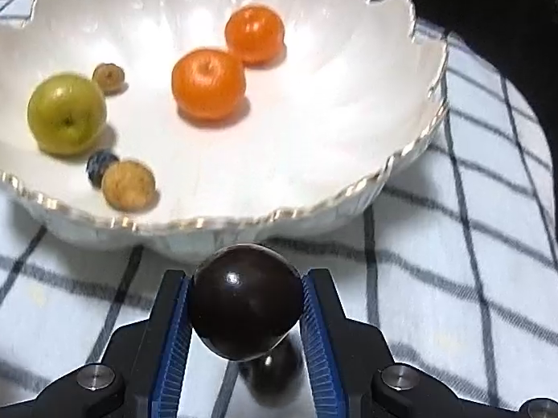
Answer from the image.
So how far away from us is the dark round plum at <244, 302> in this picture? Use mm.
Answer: 107 millimetres
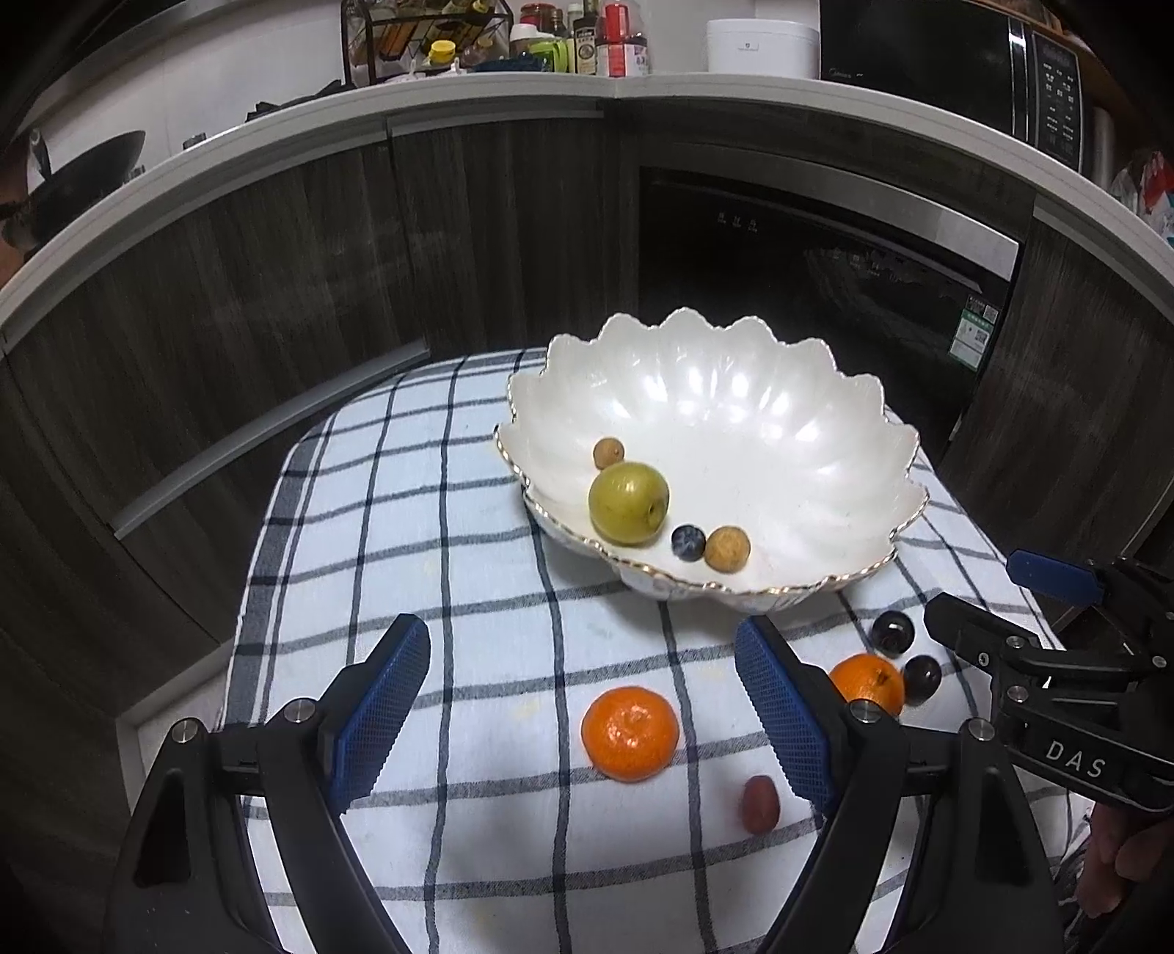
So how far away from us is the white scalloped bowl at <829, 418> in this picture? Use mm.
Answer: 319 millimetres
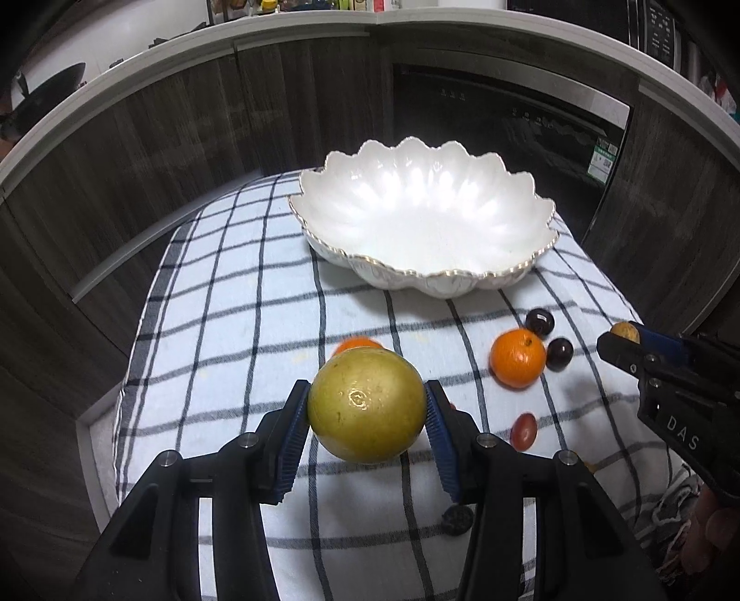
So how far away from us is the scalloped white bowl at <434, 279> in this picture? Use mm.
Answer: 195 millimetres
